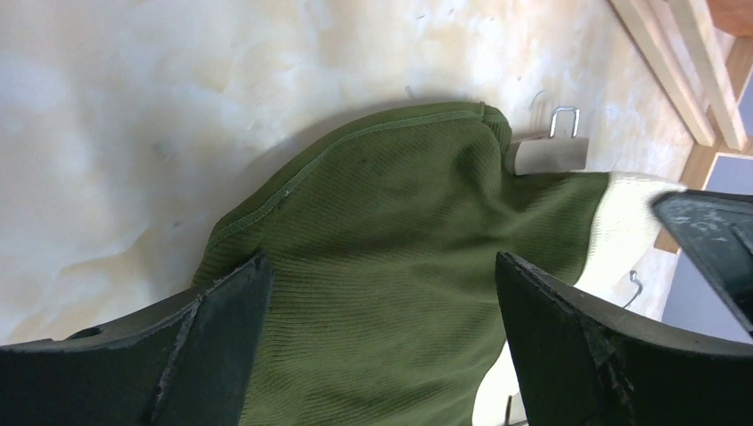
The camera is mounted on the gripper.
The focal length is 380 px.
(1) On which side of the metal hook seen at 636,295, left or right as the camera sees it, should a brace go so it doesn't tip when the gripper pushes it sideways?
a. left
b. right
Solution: b.
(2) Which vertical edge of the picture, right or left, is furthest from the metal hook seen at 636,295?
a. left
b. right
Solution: a.
